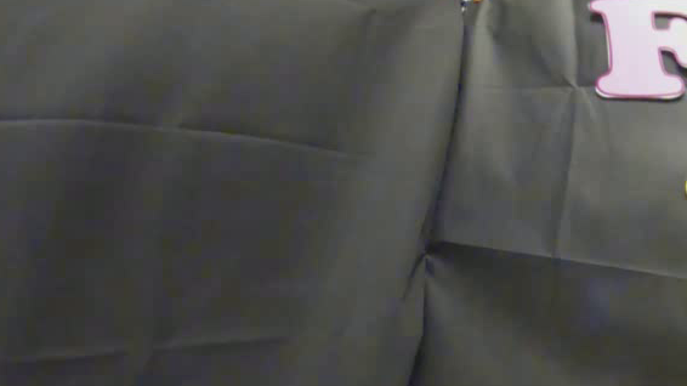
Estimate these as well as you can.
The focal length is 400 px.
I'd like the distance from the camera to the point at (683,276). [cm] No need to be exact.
43 centimetres
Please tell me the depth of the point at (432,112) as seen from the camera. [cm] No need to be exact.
85 centimetres
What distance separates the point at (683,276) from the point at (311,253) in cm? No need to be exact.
65 centimetres
